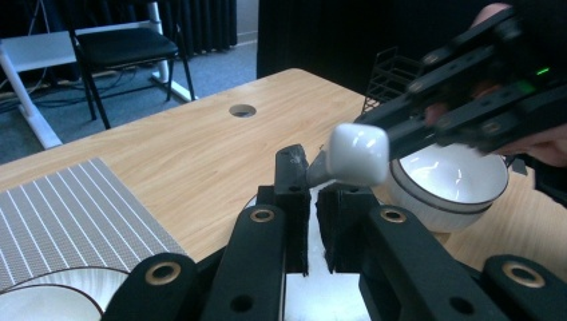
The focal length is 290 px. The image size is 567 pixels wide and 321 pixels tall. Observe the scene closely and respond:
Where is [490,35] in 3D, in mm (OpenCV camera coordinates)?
(125, -76, 173)

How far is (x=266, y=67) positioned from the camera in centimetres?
160.5

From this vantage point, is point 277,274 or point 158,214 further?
point 158,214

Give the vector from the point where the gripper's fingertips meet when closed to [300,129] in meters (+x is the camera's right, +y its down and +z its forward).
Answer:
(0.020, -0.062, 0.394)

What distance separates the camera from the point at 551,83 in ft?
0.48

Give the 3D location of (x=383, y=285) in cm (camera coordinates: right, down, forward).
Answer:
(2.4, 3.0, 7.0)

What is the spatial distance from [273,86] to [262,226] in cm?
59.0

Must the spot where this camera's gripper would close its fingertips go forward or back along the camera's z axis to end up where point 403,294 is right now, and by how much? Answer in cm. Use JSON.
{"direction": "back", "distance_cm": 5.8}

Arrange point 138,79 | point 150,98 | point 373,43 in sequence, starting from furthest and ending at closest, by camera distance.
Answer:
point 138,79, point 150,98, point 373,43

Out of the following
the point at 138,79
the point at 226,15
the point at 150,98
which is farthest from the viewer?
the point at 226,15

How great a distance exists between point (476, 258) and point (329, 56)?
1425mm

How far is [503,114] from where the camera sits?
0.498 feet

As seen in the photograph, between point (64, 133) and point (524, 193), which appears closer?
point (524, 193)

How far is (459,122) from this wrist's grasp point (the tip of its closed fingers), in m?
0.10

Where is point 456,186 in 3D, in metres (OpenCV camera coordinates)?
(0.196, 0.029, 0.325)

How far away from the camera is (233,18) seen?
2369 millimetres

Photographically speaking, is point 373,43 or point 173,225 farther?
point 373,43

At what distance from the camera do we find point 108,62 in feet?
3.75

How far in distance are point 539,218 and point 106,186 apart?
57.1 centimetres

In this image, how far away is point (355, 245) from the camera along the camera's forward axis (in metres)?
0.08

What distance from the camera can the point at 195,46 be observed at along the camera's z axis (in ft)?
7.42

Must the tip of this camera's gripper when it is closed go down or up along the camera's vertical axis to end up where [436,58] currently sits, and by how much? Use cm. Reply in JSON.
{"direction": "up", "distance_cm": 7.2}

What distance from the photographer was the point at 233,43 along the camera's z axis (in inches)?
98.36

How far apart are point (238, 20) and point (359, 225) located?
2.74 meters

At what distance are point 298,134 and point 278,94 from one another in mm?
149

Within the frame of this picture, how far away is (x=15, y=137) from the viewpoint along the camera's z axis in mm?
1369

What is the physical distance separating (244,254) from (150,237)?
290 mm
